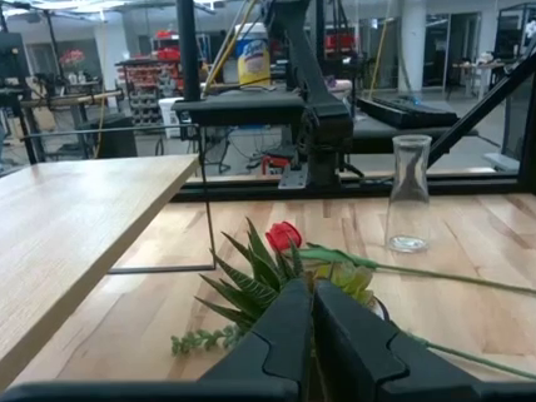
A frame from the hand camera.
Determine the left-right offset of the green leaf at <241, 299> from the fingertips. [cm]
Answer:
Around 3.5 cm left.
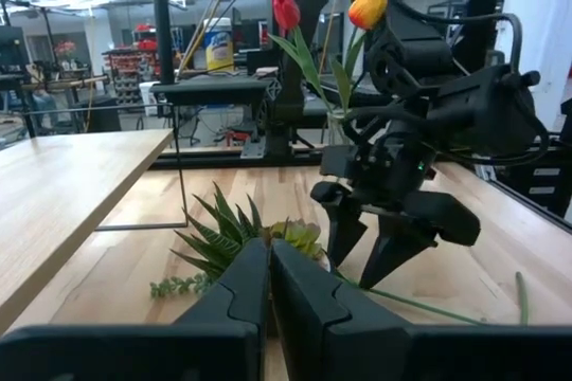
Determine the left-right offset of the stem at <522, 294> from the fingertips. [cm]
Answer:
Around 28.5 cm right.
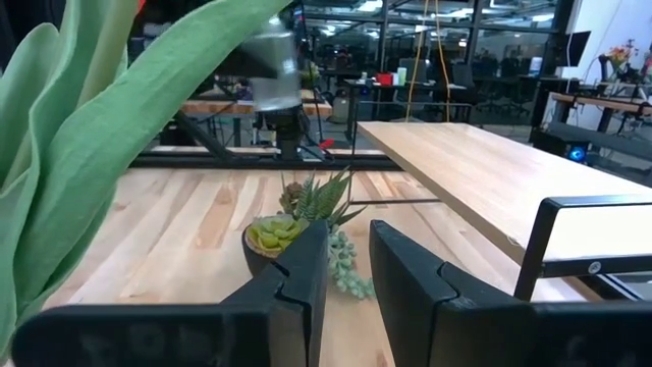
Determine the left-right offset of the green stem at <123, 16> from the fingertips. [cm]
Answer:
Around 5.3 cm left.
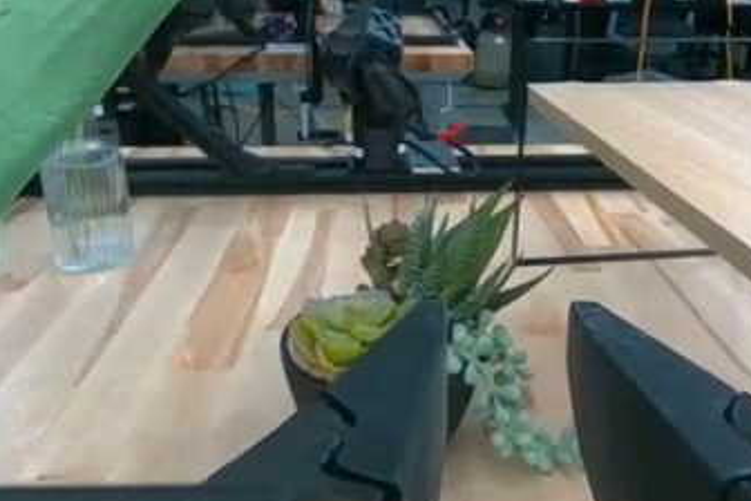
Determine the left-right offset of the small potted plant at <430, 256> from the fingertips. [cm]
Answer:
Around 2.3 cm left.
